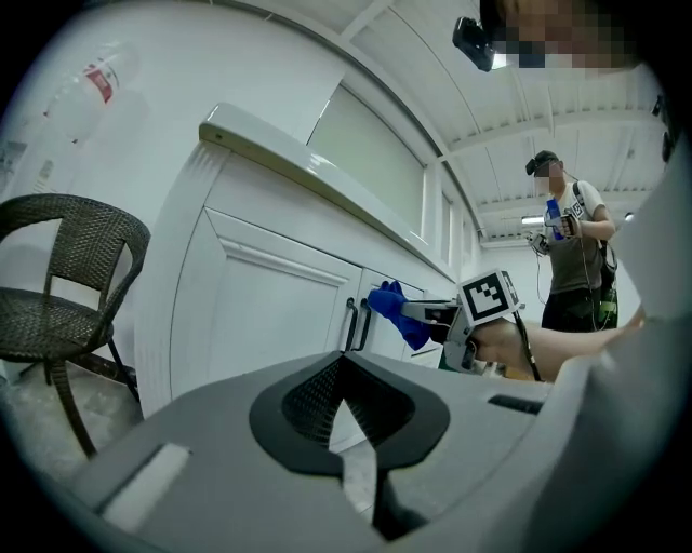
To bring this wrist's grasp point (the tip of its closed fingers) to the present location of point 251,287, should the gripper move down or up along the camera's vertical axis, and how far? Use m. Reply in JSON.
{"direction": "up", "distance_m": 0.032}

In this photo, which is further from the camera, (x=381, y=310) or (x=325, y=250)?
(x=381, y=310)

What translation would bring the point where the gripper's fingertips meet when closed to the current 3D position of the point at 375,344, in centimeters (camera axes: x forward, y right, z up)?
(26.1, 6.7, -12.0)

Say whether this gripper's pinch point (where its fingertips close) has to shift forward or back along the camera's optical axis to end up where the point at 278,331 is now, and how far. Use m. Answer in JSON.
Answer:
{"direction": "forward", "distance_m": 0.123}

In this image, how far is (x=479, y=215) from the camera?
2.80 meters

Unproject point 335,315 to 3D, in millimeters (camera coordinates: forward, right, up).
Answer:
(298, -16, -81)

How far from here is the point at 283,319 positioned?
0.24 metres

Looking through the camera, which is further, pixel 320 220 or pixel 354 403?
pixel 320 220

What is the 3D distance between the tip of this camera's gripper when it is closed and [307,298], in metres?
0.17

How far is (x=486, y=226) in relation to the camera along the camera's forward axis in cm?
311.5

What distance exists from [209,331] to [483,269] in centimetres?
498.3

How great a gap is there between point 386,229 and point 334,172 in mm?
168

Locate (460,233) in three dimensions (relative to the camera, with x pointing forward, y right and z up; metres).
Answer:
(2.502, 2.043, 0.686)

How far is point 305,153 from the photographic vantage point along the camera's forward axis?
211mm

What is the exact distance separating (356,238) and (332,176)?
0.412 feet

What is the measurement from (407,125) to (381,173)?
3.009 feet

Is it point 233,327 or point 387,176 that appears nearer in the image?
point 233,327

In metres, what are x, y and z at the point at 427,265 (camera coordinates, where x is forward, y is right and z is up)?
(0.527, 0.286, 0.025)

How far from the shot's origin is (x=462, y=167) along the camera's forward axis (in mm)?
2035

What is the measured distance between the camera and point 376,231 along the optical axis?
1.180 feet

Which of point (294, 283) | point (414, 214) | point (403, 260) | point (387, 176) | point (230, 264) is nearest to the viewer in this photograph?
point (230, 264)

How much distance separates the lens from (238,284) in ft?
0.65

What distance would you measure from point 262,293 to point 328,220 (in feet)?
0.53

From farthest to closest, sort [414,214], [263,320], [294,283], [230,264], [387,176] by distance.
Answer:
1. [414,214]
2. [387,176]
3. [294,283]
4. [263,320]
5. [230,264]

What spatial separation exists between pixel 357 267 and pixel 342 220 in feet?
0.32

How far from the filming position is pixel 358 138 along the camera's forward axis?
122.6 centimetres

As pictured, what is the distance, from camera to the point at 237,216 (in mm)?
190
